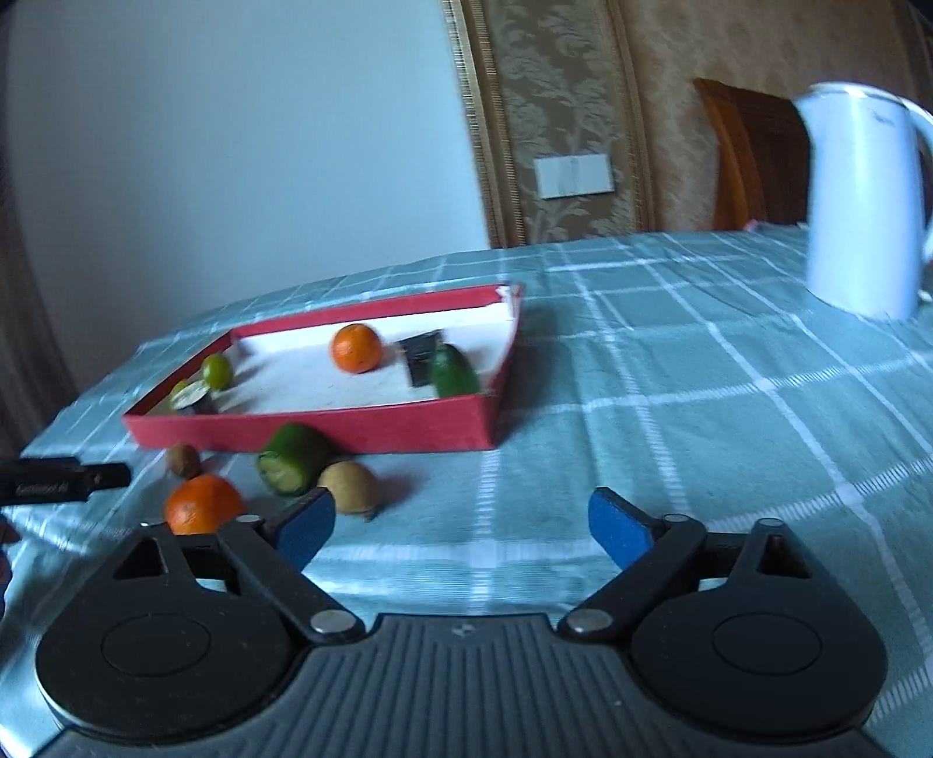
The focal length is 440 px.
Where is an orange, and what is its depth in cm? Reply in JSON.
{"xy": [354, 346], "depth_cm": 33.0}
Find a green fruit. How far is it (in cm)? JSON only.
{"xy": [452, 372], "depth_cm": 26.8}
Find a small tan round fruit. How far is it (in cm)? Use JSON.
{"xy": [351, 483], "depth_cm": 19.6}
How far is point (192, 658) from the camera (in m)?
0.042
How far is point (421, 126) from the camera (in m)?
0.814
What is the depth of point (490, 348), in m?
0.338
